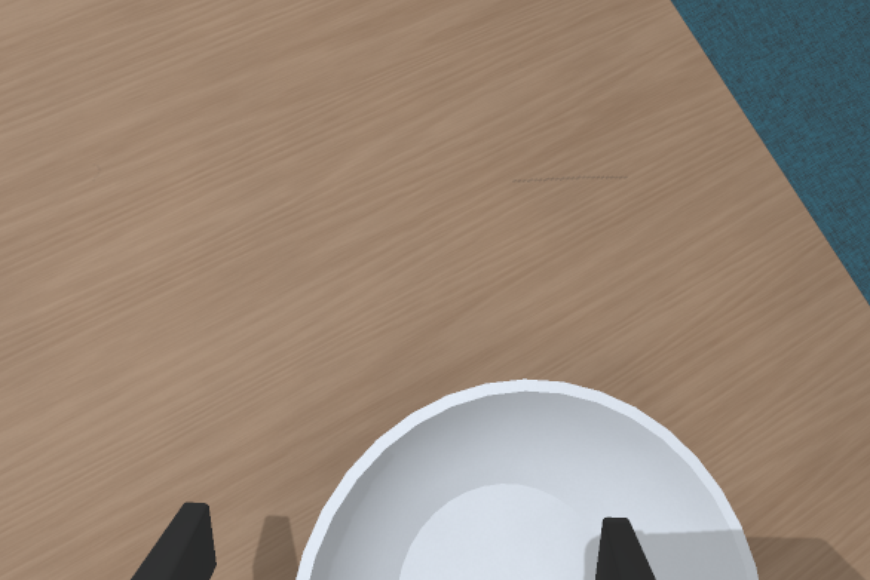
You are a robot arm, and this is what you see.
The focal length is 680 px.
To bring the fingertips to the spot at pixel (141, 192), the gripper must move 83 millimeters left, 63 millimeters up and 73 millimeters forward.
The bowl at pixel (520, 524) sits 52 millimeters from the gripper's fingertips.
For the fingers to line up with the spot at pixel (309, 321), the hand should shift 32 millimeters left.
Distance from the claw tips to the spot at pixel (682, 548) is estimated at 81 millimeters.
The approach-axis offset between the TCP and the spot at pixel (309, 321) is 60 millimeters.
